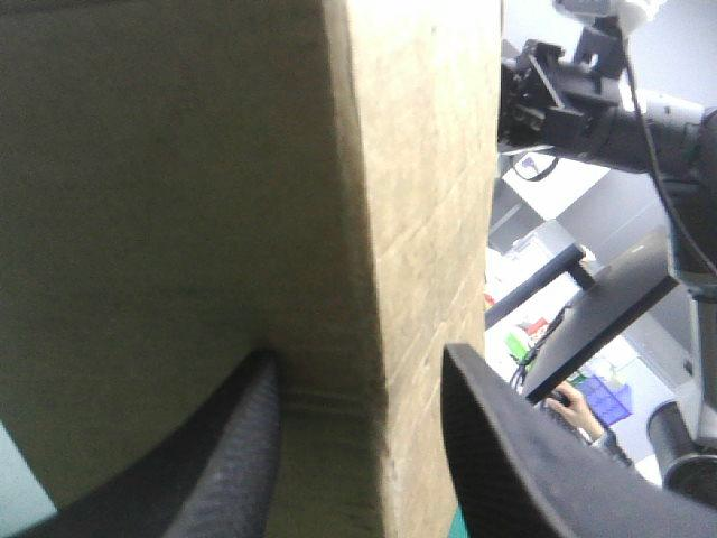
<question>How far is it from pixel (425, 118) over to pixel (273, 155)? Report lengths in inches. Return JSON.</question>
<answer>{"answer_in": 1.8}</answer>
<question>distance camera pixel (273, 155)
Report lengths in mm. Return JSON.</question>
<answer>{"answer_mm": 93}</answer>
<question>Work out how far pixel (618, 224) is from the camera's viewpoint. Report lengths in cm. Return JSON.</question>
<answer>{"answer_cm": 311.6}</answer>
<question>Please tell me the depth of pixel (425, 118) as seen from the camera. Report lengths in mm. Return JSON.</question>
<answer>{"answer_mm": 126}</answer>
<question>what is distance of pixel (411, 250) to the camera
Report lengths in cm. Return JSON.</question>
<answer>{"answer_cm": 12.6}</answer>
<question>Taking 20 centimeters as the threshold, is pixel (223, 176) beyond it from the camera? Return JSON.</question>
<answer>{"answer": false}</answer>
